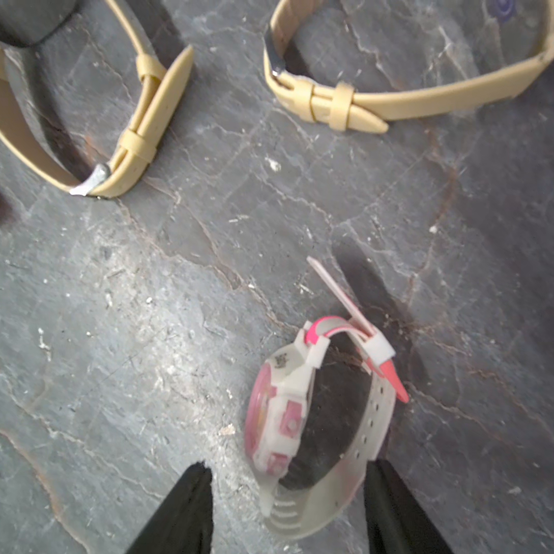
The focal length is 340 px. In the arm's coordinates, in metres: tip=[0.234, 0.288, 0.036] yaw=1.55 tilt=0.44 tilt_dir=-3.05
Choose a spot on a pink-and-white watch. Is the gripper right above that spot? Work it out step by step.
Pink-and-white watch: at (271, 417)
Where the gripper would land: (292, 448)
Offset right in the picture ≈ -0.004 m
Offset up in the picture ≈ 0.022 m
Picture right, in the arm's axes = (cos(yaw), sin(yaw)) = (cos(1.55), sin(1.55)) = (0.021, 1.000)
Picture up, in the arm's axes = (-sin(yaw), cos(yaw)) = (-1.000, 0.021)
Move = offset right × picture right + offset up × picture up = -0.004 × (0.021, 1.000) + 0.022 × (-1.000, 0.021) = (-0.022, -0.004) m
New position = tip + move = (0.234, 0.288) + (-0.022, -0.004) = (0.212, 0.284) m
Distance to move = √((-0.022)² + (-0.004)²) = 0.022 m
Lined up (within 0.02 m)? 0.022 ≥ 0.02, so no
